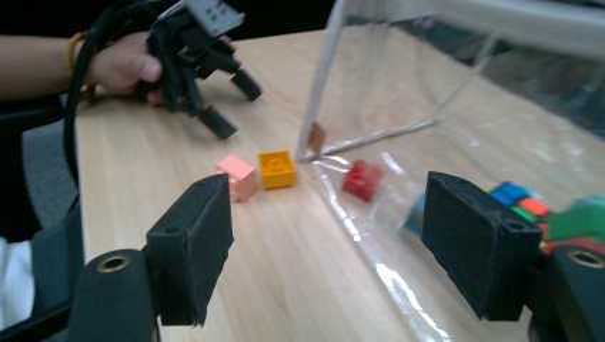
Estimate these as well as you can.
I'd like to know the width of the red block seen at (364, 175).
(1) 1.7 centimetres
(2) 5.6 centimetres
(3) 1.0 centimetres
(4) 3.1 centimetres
4
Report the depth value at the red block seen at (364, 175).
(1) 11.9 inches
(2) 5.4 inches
1
